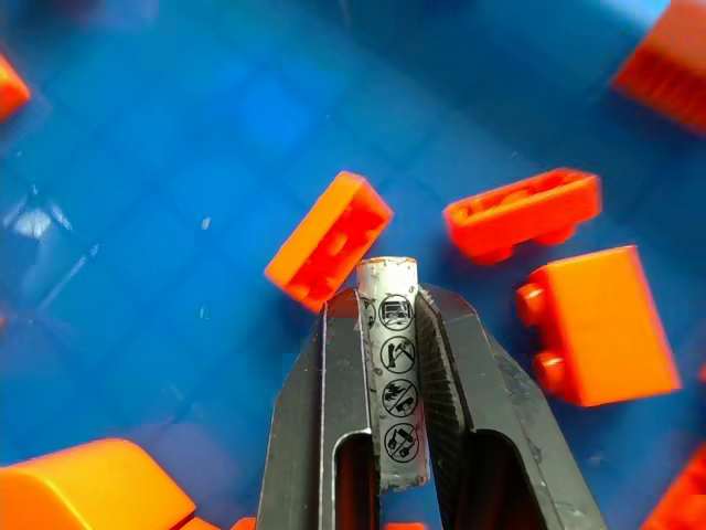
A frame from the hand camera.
Question: Hey, which is nearer the camera, the spot at (151, 184) or the spot at (556, 293)?
Answer: The spot at (556, 293)

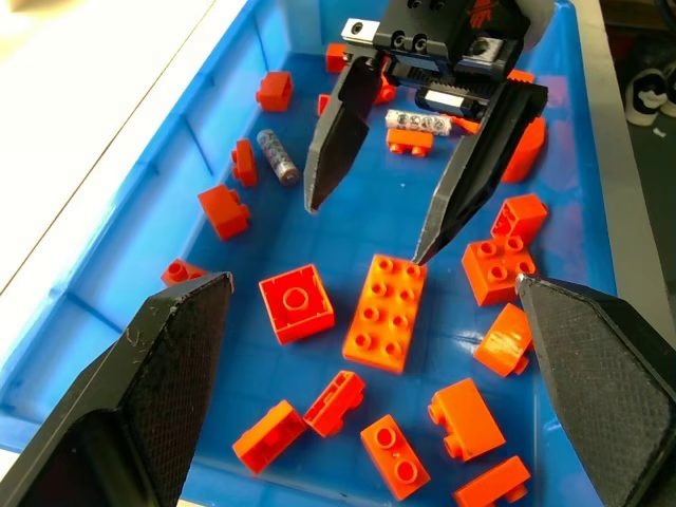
Question: Hey, which is nearer the camera, the spot at (293, 219) or the spot at (440, 242)?
Answer: The spot at (440, 242)

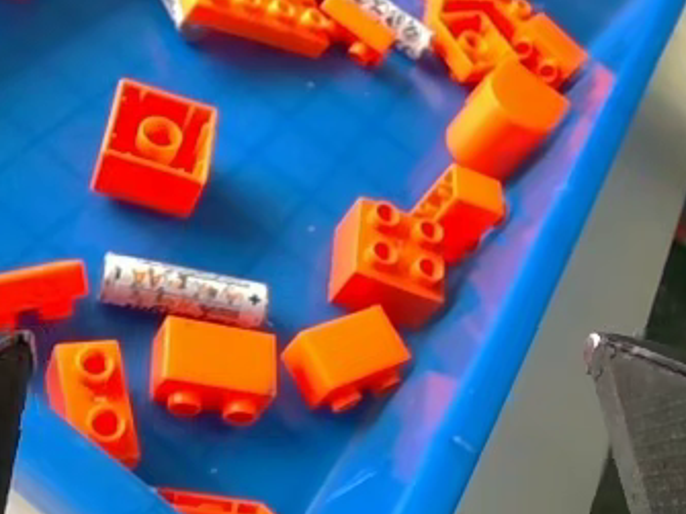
Question: Hey, which is nearer the camera, the spot at (291, 512) or the spot at (9, 400)?
Answer: The spot at (9, 400)

